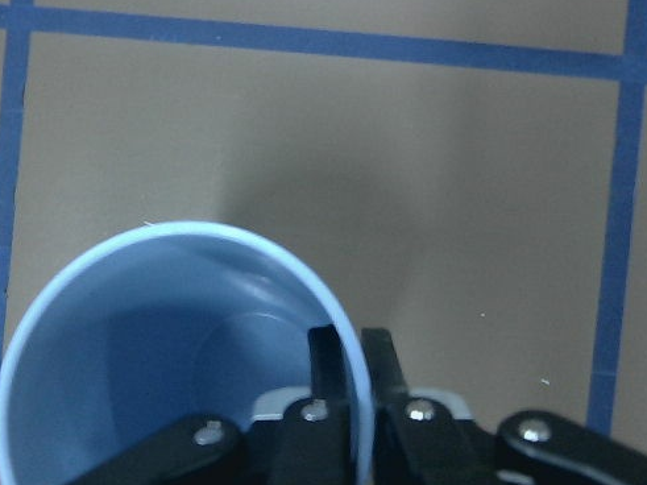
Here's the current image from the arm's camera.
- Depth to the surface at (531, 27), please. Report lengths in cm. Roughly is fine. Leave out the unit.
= 23
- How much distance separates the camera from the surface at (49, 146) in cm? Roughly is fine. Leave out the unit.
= 23
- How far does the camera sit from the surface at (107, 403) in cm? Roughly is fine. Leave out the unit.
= 17
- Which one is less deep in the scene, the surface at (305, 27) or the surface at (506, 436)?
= surface at (506, 436)
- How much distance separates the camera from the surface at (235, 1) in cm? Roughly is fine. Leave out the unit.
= 23
